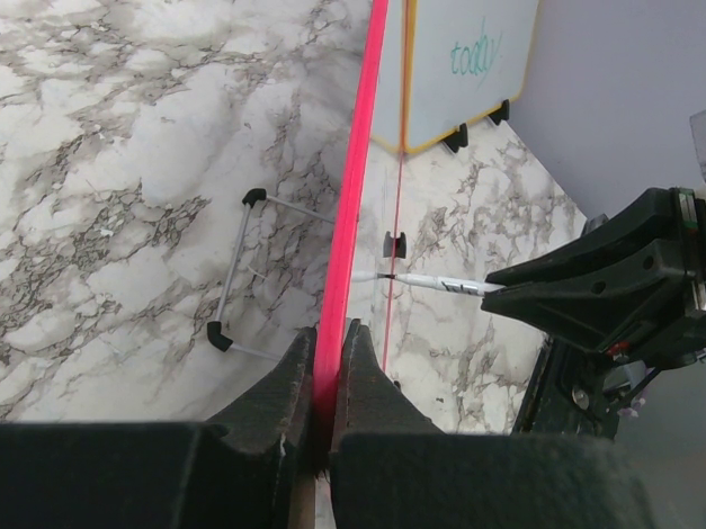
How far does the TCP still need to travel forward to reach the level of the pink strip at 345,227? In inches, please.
0.4 inches.
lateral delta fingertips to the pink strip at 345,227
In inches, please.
Right 0.2 inches.
